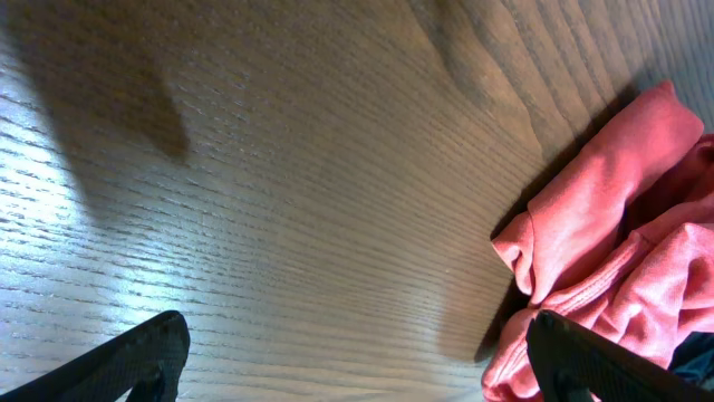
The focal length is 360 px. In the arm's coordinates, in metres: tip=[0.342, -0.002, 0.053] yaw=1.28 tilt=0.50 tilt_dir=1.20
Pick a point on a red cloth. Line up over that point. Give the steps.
Red cloth: at (606, 250)
Going straight down, the gripper lands at: (280, 215)
Error right in the picture ≈ 0.179 m
Error up in the picture ≈ -0.049 m
Picture right, in the arm's axes = (cos(yaw), sin(yaw)) = (cos(1.28), sin(1.28)) = (0.287, 0.958)
Picture up, in the arm's axes = (-sin(yaw), cos(yaw)) = (-0.958, 0.287)
Move = error right × picture right + error up × picture up = 0.179 × (0.287, 0.958) + (-0.049) × (-0.958, 0.287) = (0.098, 0.157) m
Target = tip + move = (0.342, -0.002) + (0.098, 0.157) = (0.440, 0.155) m
Distance to move = √(0.098² + 0.157²) = 0.185 m
Already lined up (within 0.02 m)? 0.185 ≥ 0.02, so no
